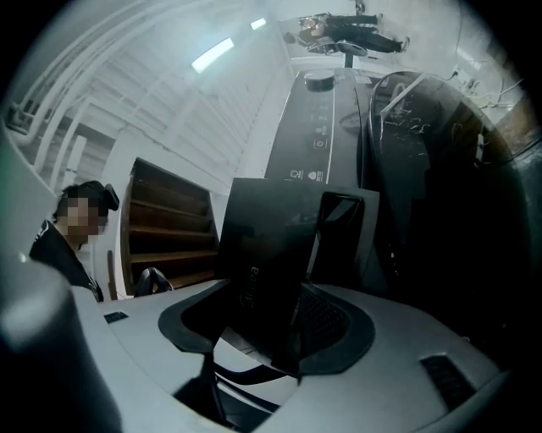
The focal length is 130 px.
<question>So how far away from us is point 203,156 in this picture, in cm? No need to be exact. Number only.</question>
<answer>190</answer>
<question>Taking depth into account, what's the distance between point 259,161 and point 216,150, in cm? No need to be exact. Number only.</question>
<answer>164</answer>
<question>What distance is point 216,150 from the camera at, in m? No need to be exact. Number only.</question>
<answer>2.13</answer>
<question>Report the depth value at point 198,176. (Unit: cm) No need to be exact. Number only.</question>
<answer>167</answer>
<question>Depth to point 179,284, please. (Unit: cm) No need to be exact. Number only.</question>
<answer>103</answer>
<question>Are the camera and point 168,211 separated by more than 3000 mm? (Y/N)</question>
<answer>N</answer>
